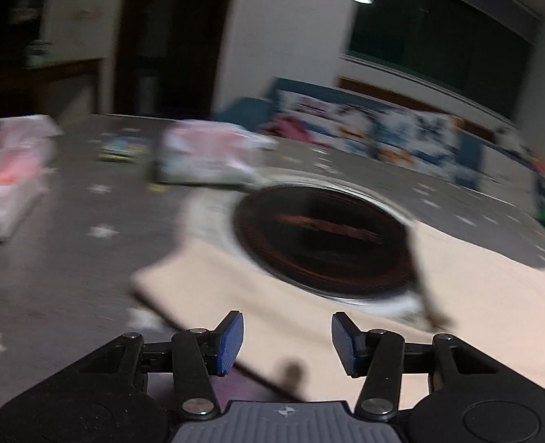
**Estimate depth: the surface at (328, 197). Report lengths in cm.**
41.9 cm

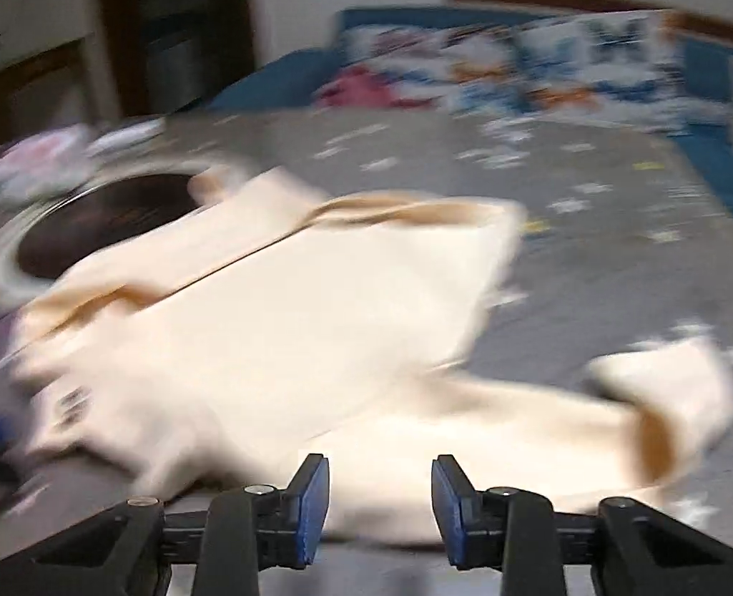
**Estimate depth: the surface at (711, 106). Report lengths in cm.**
160.2 cm

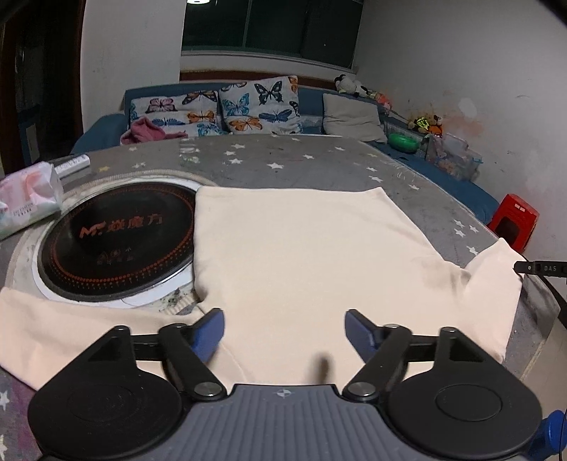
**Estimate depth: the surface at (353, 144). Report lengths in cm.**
65.6 cm

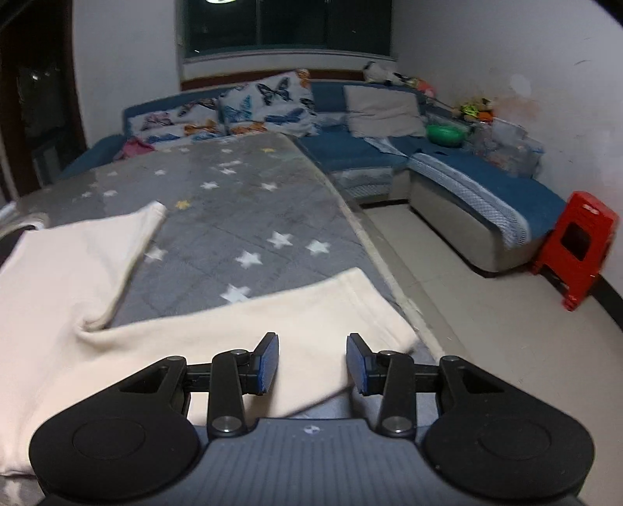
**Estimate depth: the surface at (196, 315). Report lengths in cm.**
19.1 cm

